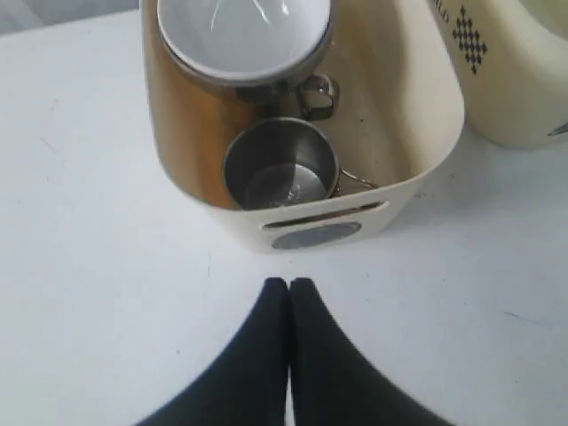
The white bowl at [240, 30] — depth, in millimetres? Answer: 282
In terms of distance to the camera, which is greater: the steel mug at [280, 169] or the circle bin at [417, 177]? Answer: steel mug
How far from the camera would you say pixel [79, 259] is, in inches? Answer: 15.3
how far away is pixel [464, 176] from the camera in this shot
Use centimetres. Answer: 39.7
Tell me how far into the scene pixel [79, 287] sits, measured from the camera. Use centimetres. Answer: 37.8
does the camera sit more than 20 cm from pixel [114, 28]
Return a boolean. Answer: true
